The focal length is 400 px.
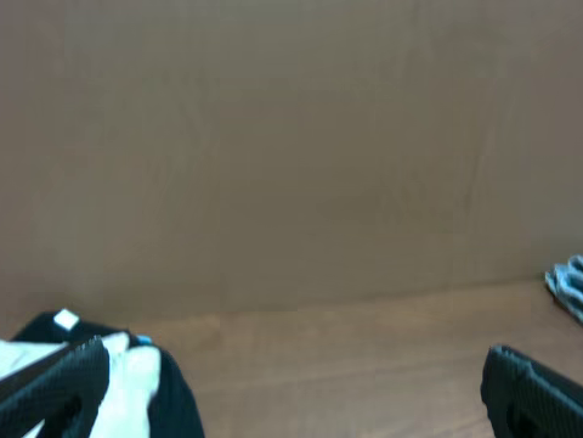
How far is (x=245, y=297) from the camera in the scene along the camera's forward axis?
0.653 m

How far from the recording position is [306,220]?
600 mm

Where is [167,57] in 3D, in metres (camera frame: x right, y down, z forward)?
(-0.147, -0.191, 0.469)

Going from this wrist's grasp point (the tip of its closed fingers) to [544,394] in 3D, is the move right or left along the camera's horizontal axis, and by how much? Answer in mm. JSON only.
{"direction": "right", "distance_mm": 46}

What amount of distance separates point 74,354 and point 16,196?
54.6 cm

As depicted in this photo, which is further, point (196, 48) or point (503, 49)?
point (503, 49)

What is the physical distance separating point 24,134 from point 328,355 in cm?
49.5

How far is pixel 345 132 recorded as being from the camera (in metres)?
0.542

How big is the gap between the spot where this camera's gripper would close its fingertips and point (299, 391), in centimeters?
46.4

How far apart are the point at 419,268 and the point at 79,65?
57.8cm

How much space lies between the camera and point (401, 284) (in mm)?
687

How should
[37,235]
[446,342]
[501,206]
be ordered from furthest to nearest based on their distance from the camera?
[501,206]
[446,342]
[37,235]

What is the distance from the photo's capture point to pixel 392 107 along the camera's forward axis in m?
0.535

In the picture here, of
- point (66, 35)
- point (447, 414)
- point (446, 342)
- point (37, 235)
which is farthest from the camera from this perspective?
point (446, 342)

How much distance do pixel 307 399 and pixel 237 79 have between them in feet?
1.358

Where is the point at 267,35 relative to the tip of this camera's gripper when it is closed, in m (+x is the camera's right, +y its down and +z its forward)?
(-0.029, -0.253, 0.377)

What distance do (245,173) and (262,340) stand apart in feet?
0.842

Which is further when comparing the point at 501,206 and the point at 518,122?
the point at 501,206

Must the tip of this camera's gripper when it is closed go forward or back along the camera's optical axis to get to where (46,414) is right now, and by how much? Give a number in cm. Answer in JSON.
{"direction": "back", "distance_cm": 2.1}

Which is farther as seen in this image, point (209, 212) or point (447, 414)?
point (209, 212)

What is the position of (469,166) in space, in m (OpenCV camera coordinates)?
(0.272, -0.081, 0.596)

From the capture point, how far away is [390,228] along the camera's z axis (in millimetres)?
628

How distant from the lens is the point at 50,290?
597 millimetres

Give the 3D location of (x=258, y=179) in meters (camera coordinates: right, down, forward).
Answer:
(-0.047, -0.055, 0.557)

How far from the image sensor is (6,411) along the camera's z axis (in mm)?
64

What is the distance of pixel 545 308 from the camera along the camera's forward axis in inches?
25.80

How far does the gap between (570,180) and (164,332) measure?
0.705 meters
